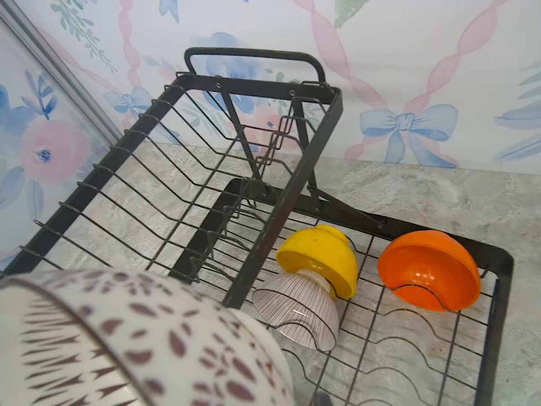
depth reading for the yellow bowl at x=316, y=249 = 0.35 m.
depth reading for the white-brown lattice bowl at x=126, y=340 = 0.05 m.
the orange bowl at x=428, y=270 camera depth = 0.37 m.
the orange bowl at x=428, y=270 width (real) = 0.11 m.
